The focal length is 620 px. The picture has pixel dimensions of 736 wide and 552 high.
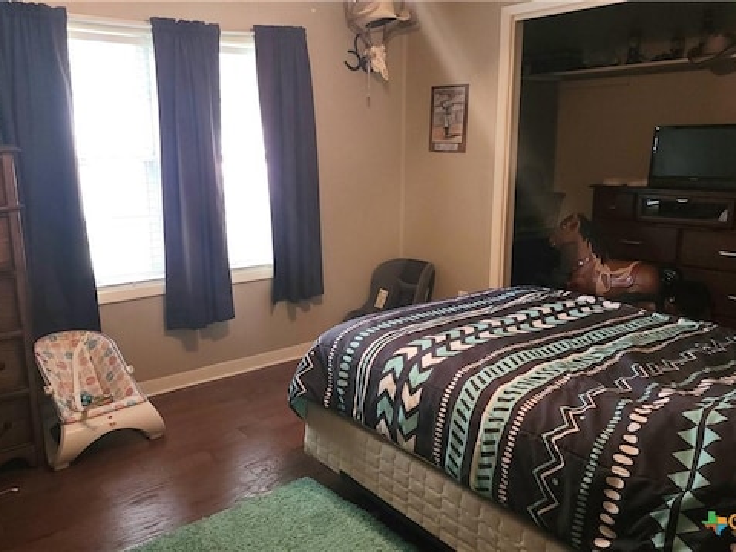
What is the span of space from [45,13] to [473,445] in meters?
2.60

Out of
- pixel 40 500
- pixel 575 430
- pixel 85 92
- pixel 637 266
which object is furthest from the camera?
pixel 637 266

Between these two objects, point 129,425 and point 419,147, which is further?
point 419,147

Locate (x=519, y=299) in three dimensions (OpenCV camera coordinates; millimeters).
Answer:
(671, 106, 2828)

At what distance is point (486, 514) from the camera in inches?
71.9

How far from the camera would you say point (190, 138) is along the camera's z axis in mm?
3253

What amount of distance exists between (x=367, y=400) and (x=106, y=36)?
2.25 m

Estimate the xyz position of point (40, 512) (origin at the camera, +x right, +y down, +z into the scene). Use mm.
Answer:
(-1262, 913, 2338)

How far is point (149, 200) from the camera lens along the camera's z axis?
10.9 ft

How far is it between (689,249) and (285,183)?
2.62 m

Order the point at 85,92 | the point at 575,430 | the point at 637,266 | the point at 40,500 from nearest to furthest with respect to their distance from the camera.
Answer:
the point at 575,430 < the point at 40,500 < the point at 85,92 < the point at 637,266

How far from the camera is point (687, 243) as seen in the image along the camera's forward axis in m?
4.16

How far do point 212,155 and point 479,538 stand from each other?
2374 mm

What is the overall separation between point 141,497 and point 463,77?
2970 mm

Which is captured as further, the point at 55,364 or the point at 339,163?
the point at 339,163

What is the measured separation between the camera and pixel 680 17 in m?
4.47

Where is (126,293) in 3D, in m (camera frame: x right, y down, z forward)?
(-1.29, 0.09, 3.27)

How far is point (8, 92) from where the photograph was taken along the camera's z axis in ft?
8.75

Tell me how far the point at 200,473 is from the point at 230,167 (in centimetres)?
176

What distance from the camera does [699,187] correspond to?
4.09m

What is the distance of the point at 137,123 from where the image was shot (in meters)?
3.22

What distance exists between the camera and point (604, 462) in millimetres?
1550
